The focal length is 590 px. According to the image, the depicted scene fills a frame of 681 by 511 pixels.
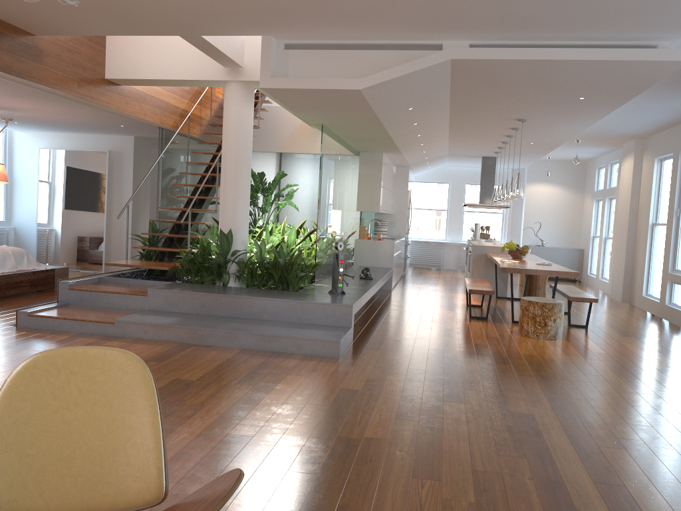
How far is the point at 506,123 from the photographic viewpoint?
7.76 metres

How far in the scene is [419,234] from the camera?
1487 cm

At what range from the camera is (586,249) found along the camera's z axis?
511 inches

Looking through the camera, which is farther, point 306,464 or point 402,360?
point 402,360

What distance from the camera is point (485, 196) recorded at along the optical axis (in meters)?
11.9

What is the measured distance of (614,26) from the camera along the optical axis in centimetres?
436

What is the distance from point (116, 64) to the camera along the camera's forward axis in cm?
651

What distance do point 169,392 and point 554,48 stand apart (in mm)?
3858

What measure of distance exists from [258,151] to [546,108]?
5.58 meters

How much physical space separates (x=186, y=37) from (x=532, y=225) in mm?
10415

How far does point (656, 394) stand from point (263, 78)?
4019mm

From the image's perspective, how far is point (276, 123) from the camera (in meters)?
10.6

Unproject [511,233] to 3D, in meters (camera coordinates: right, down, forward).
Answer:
(4.15, -0.54, 14.29)

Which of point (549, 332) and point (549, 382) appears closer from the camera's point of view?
point (549, 382)

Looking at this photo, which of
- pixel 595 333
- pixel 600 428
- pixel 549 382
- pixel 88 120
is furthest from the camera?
pixel 88 120

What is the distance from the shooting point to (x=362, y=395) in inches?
158

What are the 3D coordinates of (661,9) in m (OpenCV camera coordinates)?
(2.16, -1.65, 3.97)

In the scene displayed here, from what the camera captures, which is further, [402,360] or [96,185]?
[96,185]

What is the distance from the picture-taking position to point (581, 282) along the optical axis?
13078 millimetres

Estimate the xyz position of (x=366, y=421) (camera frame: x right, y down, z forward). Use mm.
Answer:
(152, 986, 3506)

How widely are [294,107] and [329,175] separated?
1.67 m

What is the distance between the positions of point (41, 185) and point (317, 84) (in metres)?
7.23

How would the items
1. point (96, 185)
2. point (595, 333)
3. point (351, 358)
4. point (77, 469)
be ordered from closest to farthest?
point (77, 469) < point (351, 358) < point (595, 333) < point (96, 185)
